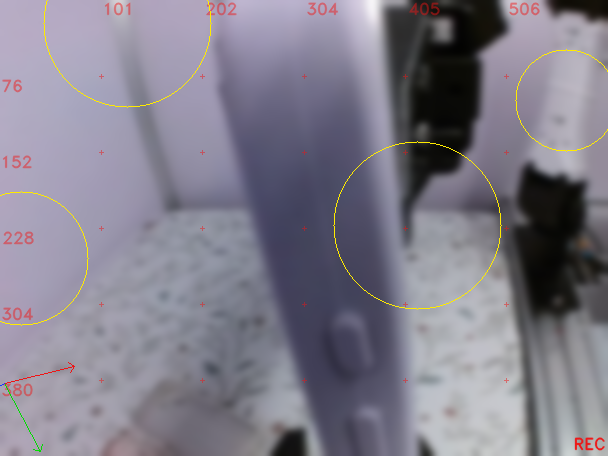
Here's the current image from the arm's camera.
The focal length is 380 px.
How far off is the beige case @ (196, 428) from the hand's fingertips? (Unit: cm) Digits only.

31.9

